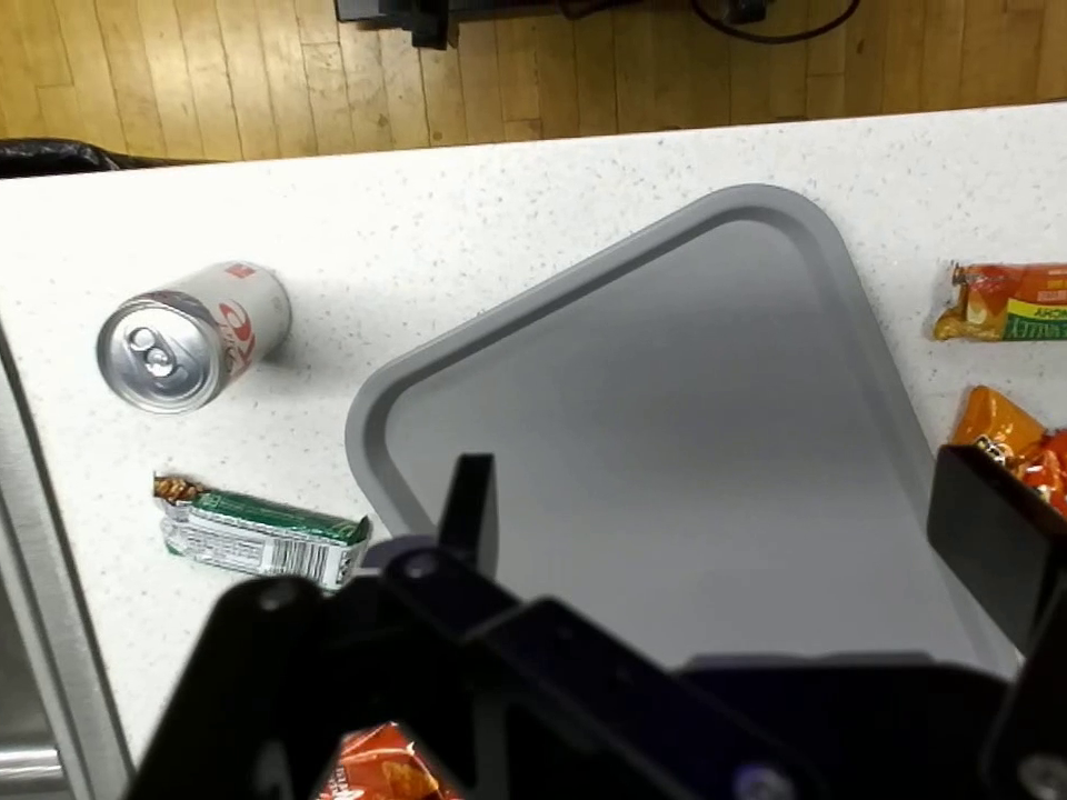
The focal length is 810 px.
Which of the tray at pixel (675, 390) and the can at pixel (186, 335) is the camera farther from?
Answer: tray
